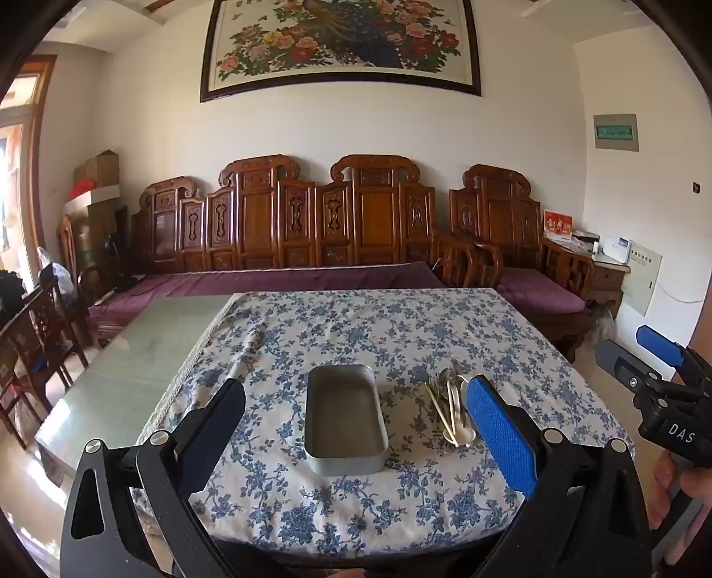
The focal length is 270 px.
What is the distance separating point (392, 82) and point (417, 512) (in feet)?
6.171

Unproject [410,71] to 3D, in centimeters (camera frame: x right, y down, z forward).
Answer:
(33.4, -140.4, 119.6)

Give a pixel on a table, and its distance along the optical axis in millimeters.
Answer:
(147,356), 586 millimeters

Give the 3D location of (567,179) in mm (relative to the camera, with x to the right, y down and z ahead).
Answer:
(1592, -927, 1437)

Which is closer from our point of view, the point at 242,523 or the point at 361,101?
the point at 242,523

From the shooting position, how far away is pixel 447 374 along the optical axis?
0.558 m

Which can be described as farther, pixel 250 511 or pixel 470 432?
pixel 470 432

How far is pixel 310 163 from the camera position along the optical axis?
146.2 centimetres

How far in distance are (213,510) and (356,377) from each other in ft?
1.195

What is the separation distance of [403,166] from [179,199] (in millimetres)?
1456

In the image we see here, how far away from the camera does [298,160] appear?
145.2 cm

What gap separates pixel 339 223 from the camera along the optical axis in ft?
5.008

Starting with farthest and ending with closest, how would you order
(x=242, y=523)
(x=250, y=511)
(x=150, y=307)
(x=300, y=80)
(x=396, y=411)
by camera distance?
(x=300, y=80), (x=150, y=307), (x=396, y=411), (x=250, y=511), (x=242, y=523)

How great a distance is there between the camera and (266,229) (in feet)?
4.987

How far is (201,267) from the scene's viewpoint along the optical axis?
155.3cm

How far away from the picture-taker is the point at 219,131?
1.331 m

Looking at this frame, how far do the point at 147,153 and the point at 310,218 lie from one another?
1.376 metres

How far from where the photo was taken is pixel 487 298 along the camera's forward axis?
90.5cm

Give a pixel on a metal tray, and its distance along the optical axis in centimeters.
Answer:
(345, 418), 45.8 centimeters
